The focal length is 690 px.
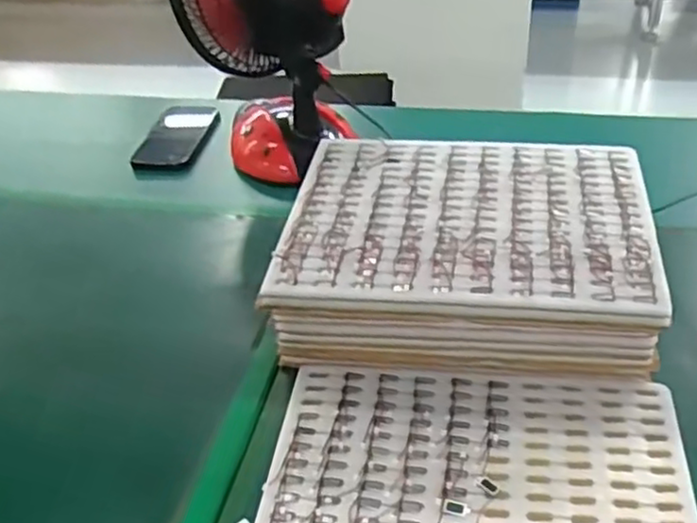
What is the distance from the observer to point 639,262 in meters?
0.535

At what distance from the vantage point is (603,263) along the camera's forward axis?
21.20 inches

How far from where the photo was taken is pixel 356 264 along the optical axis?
0.565 meters

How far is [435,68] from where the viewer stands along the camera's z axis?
1545 mm

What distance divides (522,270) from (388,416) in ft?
0.531

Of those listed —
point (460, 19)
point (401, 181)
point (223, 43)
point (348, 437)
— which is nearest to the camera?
point (348, 437)

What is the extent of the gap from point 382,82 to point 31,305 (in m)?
0.869

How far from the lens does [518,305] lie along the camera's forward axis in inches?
20.68

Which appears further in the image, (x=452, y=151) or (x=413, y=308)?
(x=452, y=151)

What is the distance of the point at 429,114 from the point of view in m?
1.426

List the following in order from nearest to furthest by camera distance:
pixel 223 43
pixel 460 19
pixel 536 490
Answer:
pixel 536 490, pixel 223 43, pixel 460 19

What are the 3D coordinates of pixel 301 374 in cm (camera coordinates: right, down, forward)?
(-4.1, 10.0, 60.5)

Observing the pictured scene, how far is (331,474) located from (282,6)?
48.6 centimetres

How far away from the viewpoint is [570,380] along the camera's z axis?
0.574m

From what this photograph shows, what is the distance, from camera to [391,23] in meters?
1.502

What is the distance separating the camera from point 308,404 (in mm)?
579

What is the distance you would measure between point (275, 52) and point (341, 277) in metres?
0.356

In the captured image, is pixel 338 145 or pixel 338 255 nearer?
pixel 338 255

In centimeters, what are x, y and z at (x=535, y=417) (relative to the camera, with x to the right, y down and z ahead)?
(15.2, 12.7, 54.4)

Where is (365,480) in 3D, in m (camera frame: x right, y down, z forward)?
(0.013, 0.167, 0.514)

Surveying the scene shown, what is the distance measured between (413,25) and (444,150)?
2.977ft

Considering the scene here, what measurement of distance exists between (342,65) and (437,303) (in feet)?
3.509

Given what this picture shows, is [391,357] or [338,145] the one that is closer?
[391,357]
